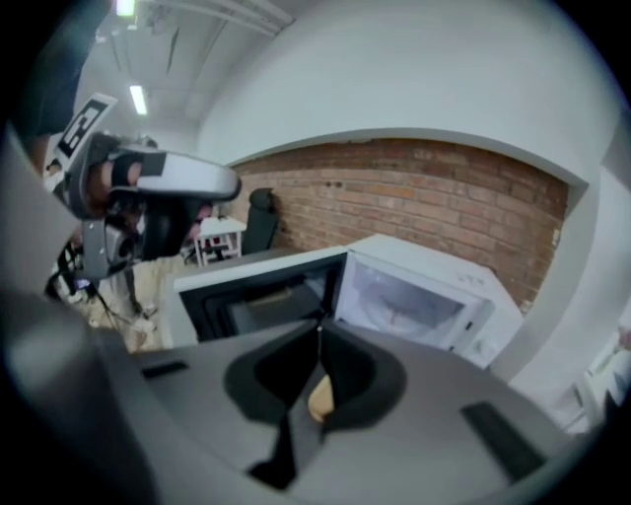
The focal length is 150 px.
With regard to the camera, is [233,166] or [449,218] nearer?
[449,218]

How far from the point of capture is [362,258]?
1.192ft

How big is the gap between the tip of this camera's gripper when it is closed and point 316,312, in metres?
0.336

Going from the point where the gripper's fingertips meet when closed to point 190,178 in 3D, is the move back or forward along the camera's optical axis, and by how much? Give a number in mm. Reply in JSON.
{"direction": "back", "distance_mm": 21}

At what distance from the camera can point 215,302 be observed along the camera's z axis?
19.5 cm

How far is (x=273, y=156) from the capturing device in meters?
1.070

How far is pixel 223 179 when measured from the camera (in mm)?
101

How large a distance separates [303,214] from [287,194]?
219mm

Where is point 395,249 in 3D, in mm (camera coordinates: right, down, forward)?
(231, 1, 412)

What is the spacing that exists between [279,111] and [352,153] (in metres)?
0.599

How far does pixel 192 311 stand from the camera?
0.559 feet

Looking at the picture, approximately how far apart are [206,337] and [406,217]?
2.447 ft

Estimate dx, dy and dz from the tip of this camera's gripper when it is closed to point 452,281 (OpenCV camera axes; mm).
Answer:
(285, 15, 136)

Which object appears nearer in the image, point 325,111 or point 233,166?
point 325,111

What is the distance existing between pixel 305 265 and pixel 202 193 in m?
0.215

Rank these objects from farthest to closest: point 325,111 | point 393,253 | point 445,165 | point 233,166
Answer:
point 233,166 > point 325,111 > point 445,165 > point 393,253

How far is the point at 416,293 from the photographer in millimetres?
508

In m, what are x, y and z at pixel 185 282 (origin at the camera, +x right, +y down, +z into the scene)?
(-0.177, 0.045, 0.158)

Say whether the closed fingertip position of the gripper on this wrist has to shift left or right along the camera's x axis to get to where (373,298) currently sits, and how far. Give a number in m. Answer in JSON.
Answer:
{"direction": "right", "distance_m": 0.210}

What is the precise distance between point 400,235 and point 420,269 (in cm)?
36.5

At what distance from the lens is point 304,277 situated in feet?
0.997

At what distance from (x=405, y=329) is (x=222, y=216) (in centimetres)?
253.2

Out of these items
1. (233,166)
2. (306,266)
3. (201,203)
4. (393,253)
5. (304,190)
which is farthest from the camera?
(233,166)

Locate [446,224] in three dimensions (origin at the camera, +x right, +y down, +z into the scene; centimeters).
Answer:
(50.6, -9.6, 47.7)

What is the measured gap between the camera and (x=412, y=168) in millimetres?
512

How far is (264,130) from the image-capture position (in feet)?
2.882

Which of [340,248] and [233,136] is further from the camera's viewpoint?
[233,136]
